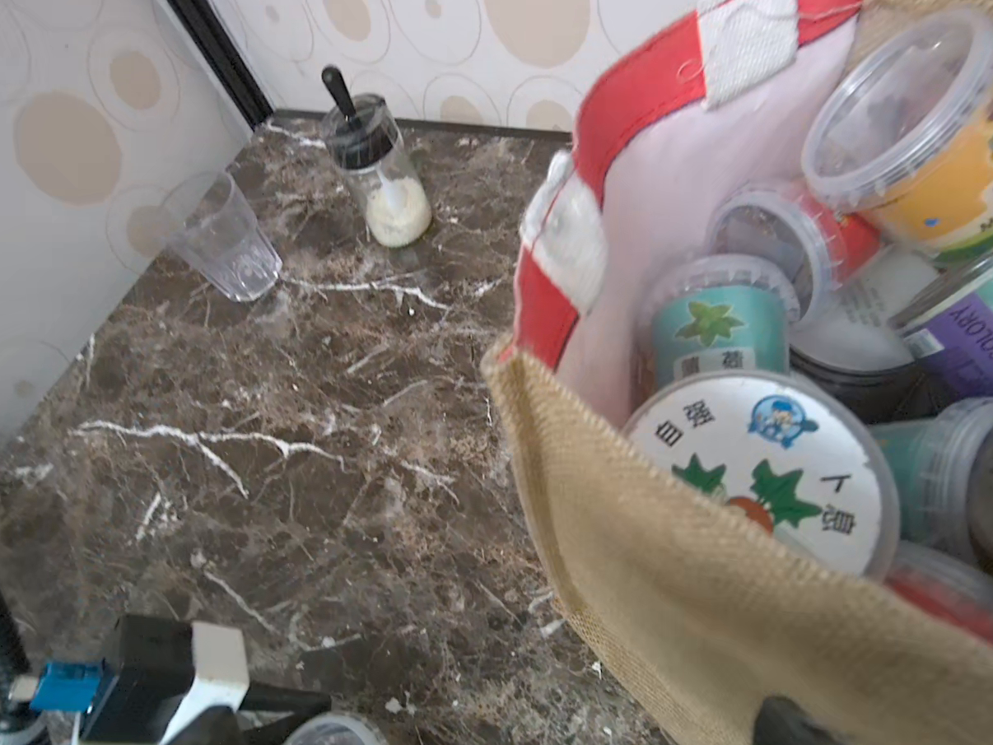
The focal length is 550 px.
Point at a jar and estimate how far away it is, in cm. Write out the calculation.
Position in the image: (381, 181)
Edge pixels: (346, 187), (408, 156)
Apparent size = sqrt((408 - 346)**2 + (187 - 156)**2) = 69 px
Physical size ~ 6.0 cm
Distance from the camera = focal length * physical size / apparent size = 550 * 6.0 / 69 = 47.8 cm
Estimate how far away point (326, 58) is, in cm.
65.5
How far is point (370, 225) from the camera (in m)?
0.533
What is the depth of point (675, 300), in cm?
24.5
